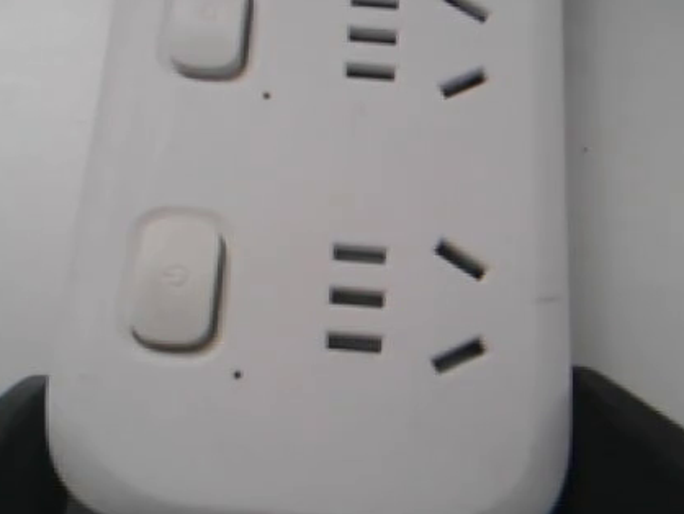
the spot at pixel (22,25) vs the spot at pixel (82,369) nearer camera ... the spot at pixel (82,369)
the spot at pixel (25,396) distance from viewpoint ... 4.1 in
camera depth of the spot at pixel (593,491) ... 4.1 in
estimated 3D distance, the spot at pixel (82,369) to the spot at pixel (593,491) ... 2.6 in
